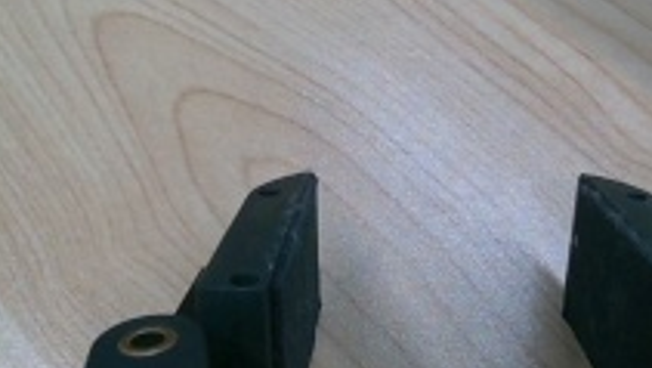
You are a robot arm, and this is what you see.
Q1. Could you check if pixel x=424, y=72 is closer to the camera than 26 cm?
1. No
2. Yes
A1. 2.

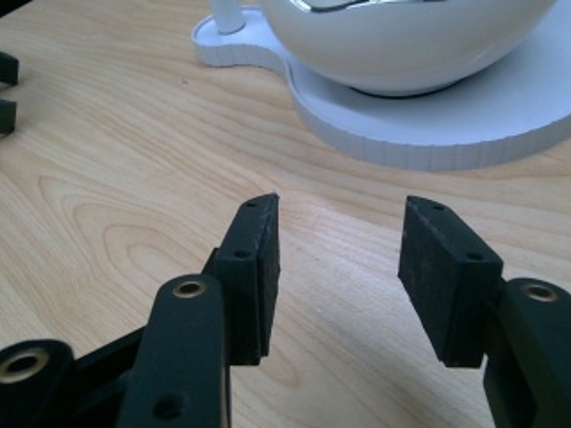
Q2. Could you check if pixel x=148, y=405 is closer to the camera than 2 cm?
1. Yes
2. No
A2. 2.

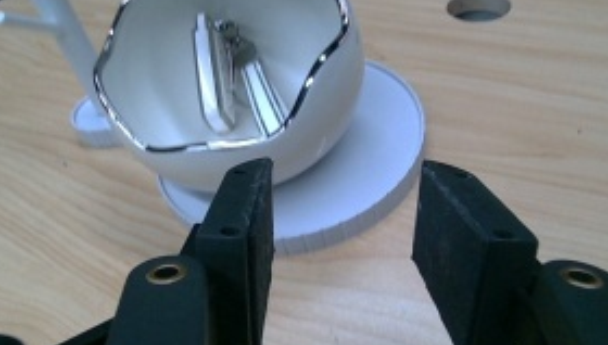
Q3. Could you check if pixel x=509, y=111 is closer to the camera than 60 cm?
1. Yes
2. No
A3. 1.

